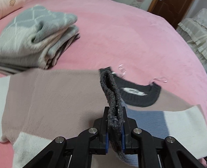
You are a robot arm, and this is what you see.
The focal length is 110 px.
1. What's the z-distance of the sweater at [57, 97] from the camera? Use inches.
7.7 inches
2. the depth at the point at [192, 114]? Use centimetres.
23.5 centimetres
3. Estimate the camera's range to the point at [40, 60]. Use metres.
0.201 metres
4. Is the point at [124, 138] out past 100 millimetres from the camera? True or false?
False
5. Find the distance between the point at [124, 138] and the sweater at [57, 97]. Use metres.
0.163 metres
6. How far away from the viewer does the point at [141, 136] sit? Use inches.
2.6 inches
